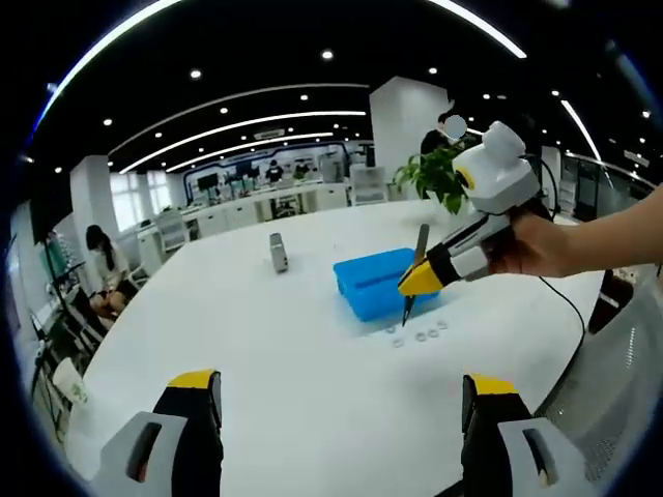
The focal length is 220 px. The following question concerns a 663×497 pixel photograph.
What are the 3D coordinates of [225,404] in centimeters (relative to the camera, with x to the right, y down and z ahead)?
(-14.1, 15.9, 19.6)

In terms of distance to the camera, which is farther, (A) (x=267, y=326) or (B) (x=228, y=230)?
(B) (x=228, y=230)

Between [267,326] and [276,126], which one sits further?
[276,126]

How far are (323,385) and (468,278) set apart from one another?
193 mm

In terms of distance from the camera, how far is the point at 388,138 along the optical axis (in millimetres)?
2984

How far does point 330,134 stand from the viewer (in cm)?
481.5

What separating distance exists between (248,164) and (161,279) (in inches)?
204.66

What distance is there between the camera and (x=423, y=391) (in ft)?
0.663

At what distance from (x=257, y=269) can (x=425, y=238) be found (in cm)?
44.6

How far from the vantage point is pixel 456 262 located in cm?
17.4

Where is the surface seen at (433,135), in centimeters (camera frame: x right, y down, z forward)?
(67.8, -102.6, 133.6)

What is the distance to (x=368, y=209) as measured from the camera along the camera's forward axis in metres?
1.063

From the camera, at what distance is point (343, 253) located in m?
0.573

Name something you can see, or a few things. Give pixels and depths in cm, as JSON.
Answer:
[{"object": "tweezers", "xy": [422, 244], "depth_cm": 21.3}]

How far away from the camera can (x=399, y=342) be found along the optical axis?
27.8 cm

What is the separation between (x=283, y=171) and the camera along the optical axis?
4.804 meters

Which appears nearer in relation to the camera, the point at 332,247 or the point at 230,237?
the point at 332,247

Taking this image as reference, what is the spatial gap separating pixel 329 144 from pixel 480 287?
561.5 cm
